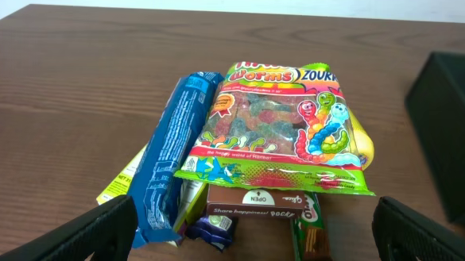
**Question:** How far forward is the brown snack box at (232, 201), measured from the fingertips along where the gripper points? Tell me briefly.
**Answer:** Still 7.4 centimetres.

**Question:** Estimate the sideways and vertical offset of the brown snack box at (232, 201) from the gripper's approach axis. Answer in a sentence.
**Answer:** It's 1.5 centimetres to the left and 6.7 centimetres down.

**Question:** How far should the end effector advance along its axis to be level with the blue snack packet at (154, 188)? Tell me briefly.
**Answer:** 7.1 centimetres more.

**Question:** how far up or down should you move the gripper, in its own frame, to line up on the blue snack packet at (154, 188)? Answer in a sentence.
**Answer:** The gripper should go 5.3 centimetres down.

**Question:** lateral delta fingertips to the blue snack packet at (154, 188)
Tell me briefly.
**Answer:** Approximately 7.0 centimetres to the left.

